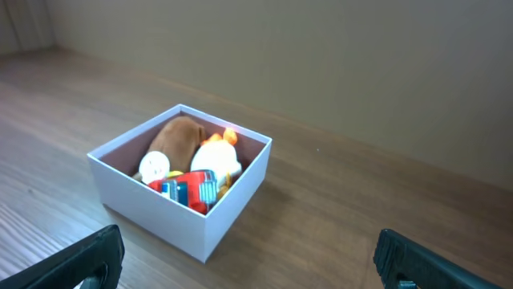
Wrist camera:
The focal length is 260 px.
For the fingers to line up with the brown plush toy located at column 180, row 136, the hand should shift 11.7 cm left.
Only counting the approach direction, the brown plush toy located at column 180, row 136 is forward of the fingertip plane by 30.2 cm.
